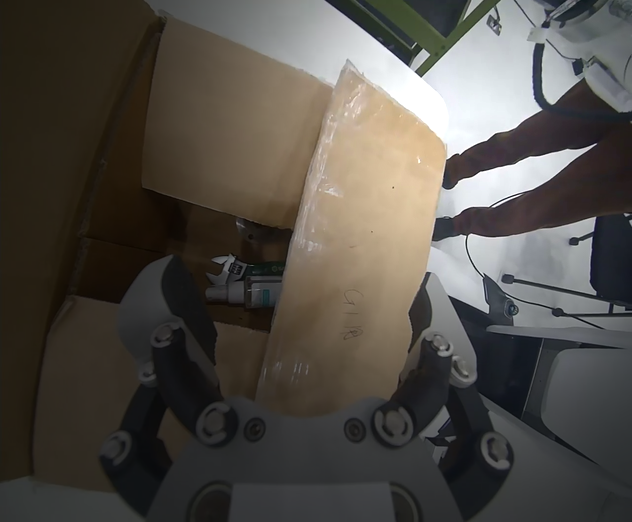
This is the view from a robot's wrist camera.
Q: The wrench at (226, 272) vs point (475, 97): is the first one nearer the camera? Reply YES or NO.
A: YES.
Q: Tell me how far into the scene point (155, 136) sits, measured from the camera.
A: 17cm.
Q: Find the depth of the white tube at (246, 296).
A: 28cm.
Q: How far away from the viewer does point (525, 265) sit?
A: 134cm.
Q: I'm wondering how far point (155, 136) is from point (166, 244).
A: 14cm.
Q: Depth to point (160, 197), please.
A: 23cm.
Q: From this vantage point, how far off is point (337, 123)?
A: 16cm.
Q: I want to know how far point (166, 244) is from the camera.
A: 28cm.
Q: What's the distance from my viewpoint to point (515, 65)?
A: 135cm.
